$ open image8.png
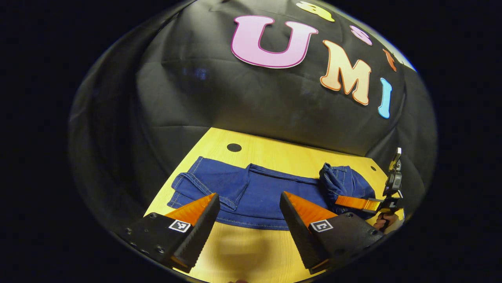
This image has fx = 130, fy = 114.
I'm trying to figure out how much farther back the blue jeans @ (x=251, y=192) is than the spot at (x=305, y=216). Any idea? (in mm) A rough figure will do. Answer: 200 mm
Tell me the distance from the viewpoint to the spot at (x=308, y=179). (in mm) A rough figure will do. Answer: 340 mm
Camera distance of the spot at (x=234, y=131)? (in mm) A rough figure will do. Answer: 559 mm
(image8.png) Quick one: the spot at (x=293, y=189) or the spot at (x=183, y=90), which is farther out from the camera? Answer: the spot at (x=183, y=90)
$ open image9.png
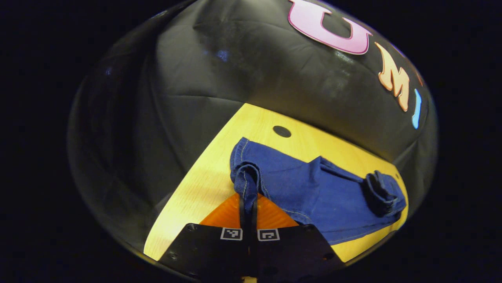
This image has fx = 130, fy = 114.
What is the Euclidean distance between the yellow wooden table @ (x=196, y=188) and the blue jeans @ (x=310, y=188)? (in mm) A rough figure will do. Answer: 170 mm
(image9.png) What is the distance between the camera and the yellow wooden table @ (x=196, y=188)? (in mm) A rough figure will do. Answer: 143 mm
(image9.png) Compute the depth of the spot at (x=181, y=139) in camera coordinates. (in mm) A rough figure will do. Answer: 467 mm
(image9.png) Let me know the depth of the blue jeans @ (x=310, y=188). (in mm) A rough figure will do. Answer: 175 mm
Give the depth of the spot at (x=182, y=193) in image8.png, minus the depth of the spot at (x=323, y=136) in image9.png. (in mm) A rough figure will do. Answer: -149 mm
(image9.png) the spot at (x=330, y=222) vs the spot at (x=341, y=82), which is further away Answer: the spot at (x=341, y=82)
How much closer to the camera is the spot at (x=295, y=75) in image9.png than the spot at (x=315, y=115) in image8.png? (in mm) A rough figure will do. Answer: 152 mm
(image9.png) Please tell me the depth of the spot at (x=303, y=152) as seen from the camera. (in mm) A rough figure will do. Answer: 274 mm
